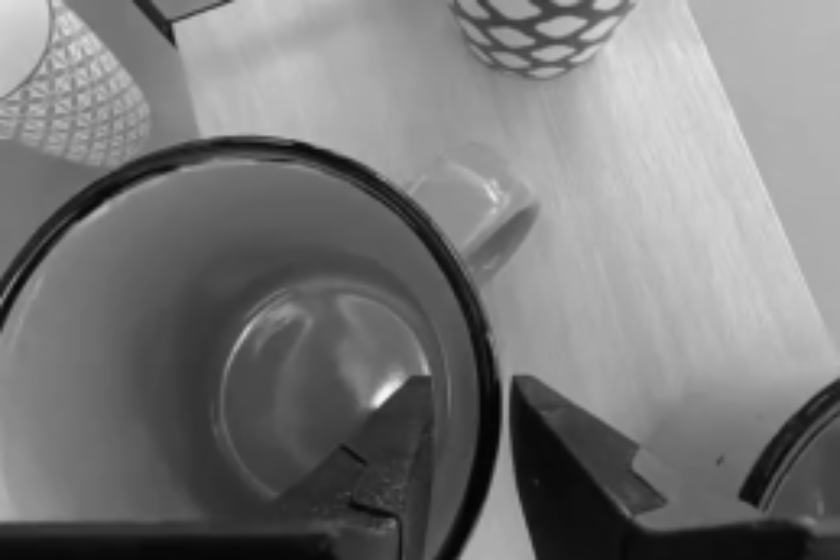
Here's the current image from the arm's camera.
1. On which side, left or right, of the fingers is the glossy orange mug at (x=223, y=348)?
Left
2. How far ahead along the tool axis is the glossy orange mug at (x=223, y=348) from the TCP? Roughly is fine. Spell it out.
Six centimetres
